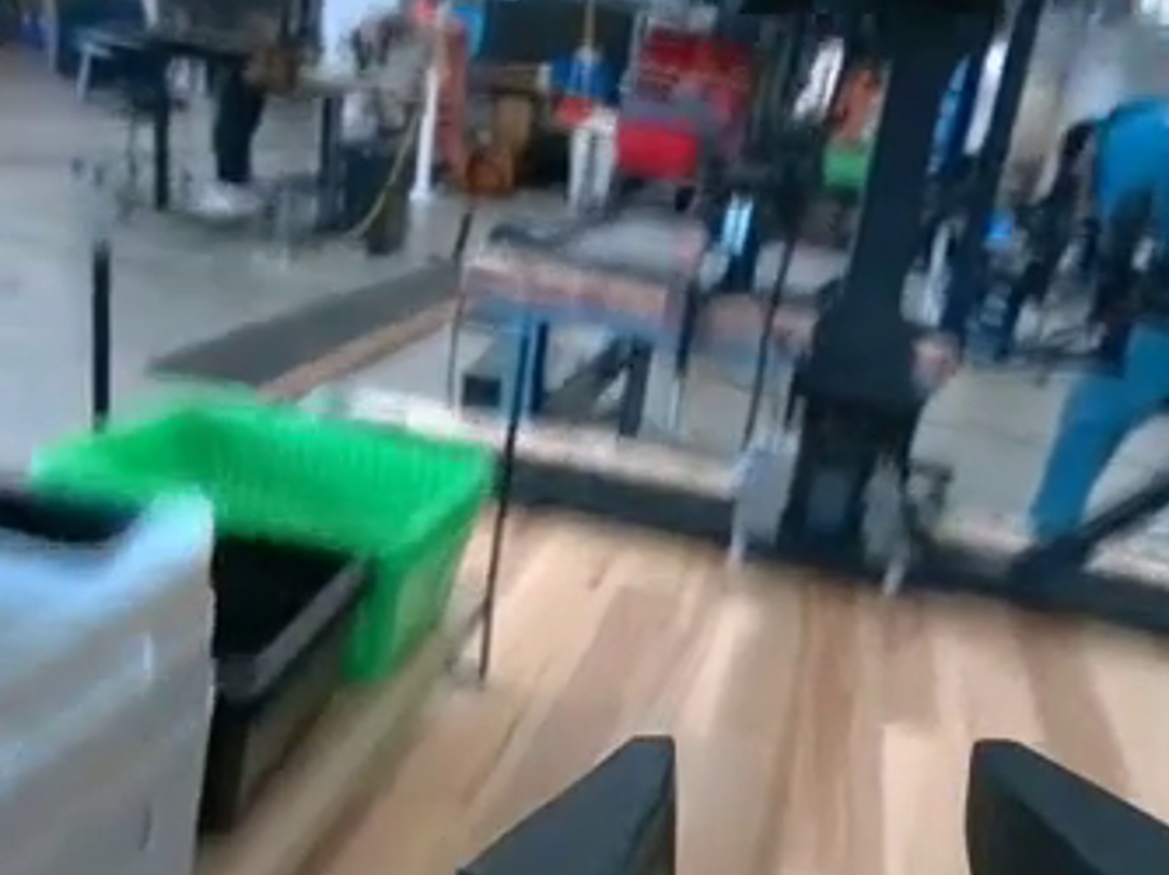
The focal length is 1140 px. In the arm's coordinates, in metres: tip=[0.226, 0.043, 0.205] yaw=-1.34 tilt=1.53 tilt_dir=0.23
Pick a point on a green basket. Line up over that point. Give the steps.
Green basket: pixel (355, 488)
Spot straight below the gripper: below the image
Error right in the image: about -0.166 m
Error up in the image: about 0.386 m
Image right, in the arm's axes = (cos(yaw), sin(yaw)) = (cos(-1.34), sin(-1.34)) = (0.229, -0.973)
Image up, in the arm's axes = (-sin(yaw), cos(yaw)) = (0.973, 0.229)
Move = error right * image right + error up * image up = -0.166 * (0.229, -0.973) + 0.386 * (0.973, 0.229) = (0.338, 0.250) m
Target = tip + move = (0.226, 0.043) + (0.338, 0.250) = (0.564, 0.293) m
Length of the move = sqrt(0.338^2 + 0.250^2) = 0.420 m
Lined up already (within 0.02 m)? 0.420 >= 0.02, so no
